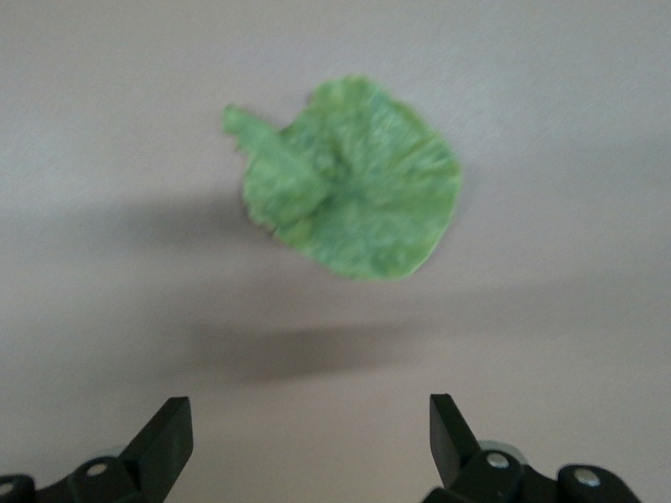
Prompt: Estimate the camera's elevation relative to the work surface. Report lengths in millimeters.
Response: About 242 mm.

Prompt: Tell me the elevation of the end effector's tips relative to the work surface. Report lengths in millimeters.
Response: About 93 mm.

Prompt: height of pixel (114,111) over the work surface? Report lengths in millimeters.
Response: About 0 mm.

